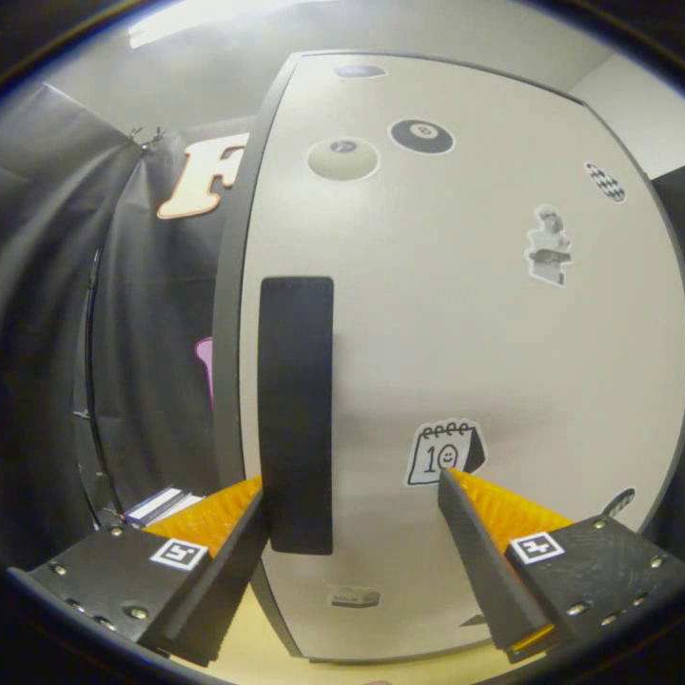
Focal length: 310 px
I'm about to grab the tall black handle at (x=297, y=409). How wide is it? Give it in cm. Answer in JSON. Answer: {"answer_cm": 2.9}
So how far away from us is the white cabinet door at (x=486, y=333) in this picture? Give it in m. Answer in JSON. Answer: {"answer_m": 0.155}
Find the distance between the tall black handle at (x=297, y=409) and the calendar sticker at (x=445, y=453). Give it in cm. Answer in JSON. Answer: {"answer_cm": 8.8}
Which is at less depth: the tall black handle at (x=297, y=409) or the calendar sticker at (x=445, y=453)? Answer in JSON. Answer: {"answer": "tall black handle"}
